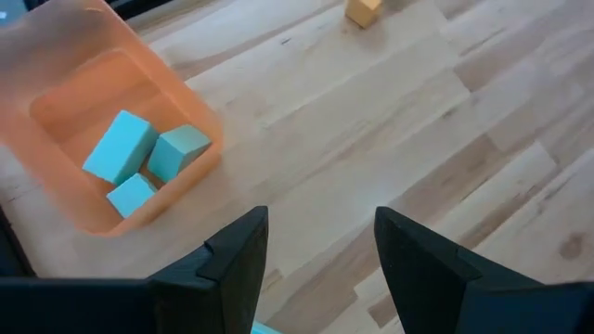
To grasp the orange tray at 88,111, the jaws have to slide left.
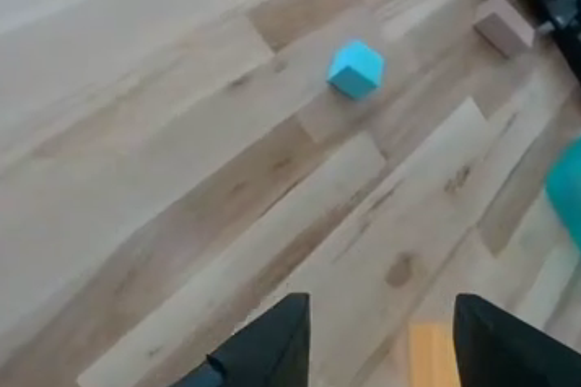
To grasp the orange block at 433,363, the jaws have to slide right.
